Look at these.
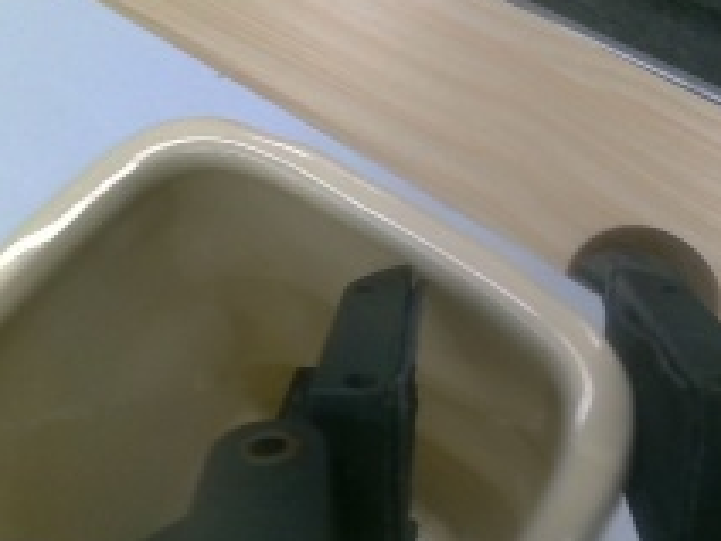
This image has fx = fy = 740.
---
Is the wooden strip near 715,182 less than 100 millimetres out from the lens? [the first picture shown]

Nope.

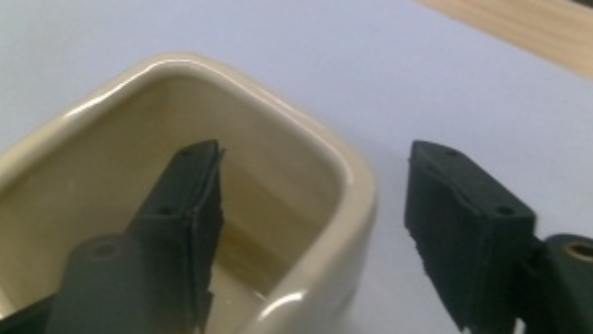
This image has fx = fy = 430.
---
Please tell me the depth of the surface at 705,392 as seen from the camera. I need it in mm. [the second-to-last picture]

70 millimetres.

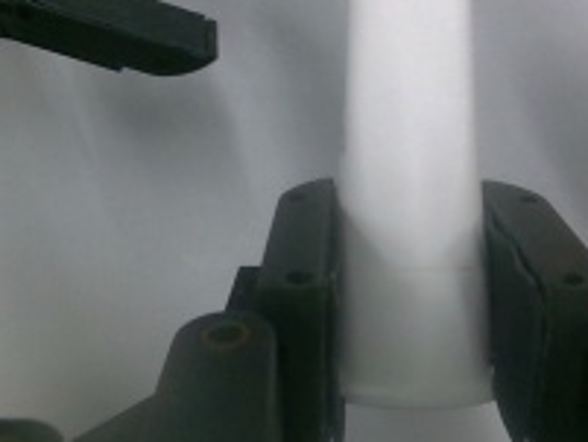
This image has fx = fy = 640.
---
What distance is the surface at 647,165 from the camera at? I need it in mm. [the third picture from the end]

249 millimetres.

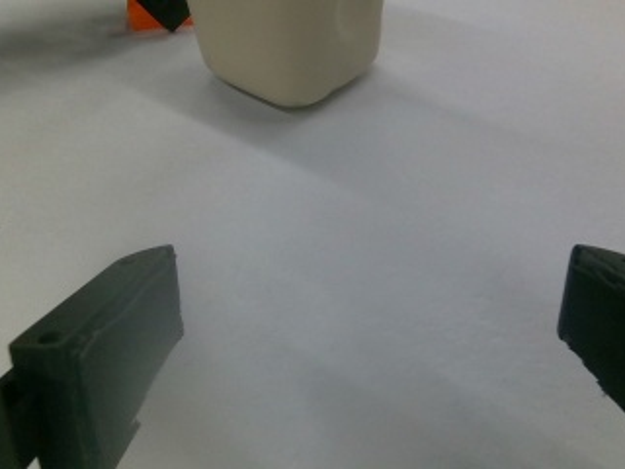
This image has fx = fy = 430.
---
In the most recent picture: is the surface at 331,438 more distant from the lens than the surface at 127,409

Yep.

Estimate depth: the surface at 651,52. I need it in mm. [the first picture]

1112 millimetres.

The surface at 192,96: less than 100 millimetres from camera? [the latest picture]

Nope.

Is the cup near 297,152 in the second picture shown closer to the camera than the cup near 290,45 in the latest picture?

Yep.

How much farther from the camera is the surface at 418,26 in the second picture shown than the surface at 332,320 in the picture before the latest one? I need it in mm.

216 millimetres.

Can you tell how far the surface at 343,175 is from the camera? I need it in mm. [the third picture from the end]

98 millimetres.

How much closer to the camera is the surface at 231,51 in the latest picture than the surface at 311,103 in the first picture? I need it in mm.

62 millimetres.

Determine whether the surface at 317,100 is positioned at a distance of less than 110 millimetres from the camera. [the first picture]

Nope.

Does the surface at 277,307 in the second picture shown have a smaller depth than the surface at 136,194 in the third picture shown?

Yep.

